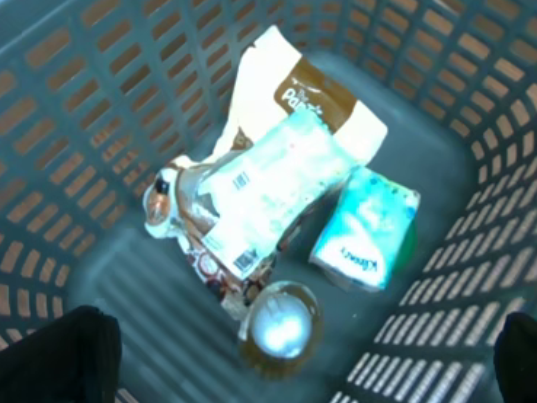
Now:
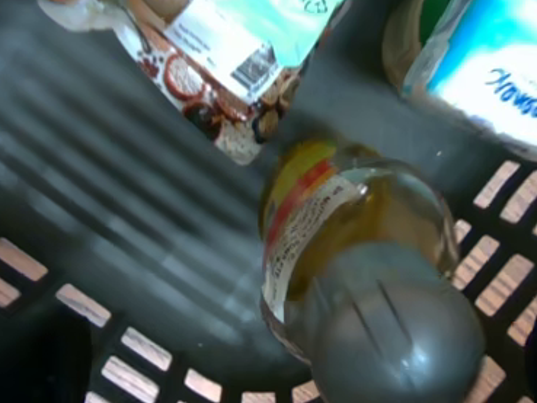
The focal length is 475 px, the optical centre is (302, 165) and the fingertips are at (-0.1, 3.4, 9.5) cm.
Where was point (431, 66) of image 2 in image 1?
[315, 247]
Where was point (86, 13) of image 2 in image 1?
[164, 230]
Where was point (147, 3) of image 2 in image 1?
[195, 225]
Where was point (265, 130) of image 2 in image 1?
[250, 297]
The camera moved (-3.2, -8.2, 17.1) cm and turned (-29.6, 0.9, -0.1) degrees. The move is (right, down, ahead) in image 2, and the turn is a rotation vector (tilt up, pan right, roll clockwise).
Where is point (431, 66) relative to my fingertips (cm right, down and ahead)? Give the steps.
In image 1: (315, 247)
Lens distortion: small
With the camera's turn undone = (315, 247) rotated by (29.6, -0.9, 0.1) degrees = (308, -6)
Parallax in x = 308 − 431 = -123 px
Pixels from centre = 308 − 302 = 6 px
Depth = (focal length × move right − pixels from centre × move ahead) ÷ parallax = (475 × (-3.2) − 6 × 17.1) ÷ (-123) = (-1520 − 102.6) ÷ (-123) = -1622.6 ÷ (-123) = 13.2 cm
Right of the camera = (x − centre x) × depth ÷ focal length = (431 − 302) × 13.2 ÷ 475 = 3.6 cm
Down from the camera = (y − centre y) × depth ÷ focal length = (66 − 165) × 13.2 ÷ 475 = -2.8 cm
From the fingertips = (right, down, depth) − fingertips = (3.6, -2.8, 13.2) − (-0.1, 3.4, 9.5) = (3.7, -6.2, 3.7) cm
Is that point where the fingertips would close? no
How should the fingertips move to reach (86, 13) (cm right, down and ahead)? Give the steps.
In image 1: (164, 230)
Lens distortion: small
With the camera's turn undone = (164, 230) rotated by (29.6, -0.9, 0.1) degrees = (146, -26)
Parallax in x = 146 − 86 = 60 px
Pixels from centre = 146 − 302 = -156 px
Depth = (focal length × move right − pixels from centre × move ahead) ÷ parallax = (475 × (-3.2) − (-156) × 17.1) ÷ 60 = (-1520 − (-2667.6)) ÷ 60 = 1147.6 ÷ 60 = 19.1 cm
Right of the camera = (x − centre x) × depth ÷ focal length = (86 − 302) × 19.1 ÷ 475 = -8.7 cm
Down from the camera = (y − centre y) × depth ÷ focal length = (13 − 165) × 19.1 ÷ 475 = -6.1 cm
From the fingertips = (right, down, depth) − fingertips = (-8.7, -6.1, 19.1) − (-0.1, 3.4, 9.5) = (-8.6, -9.5, 9.6) cm
Is that point where the fingertips would close? no
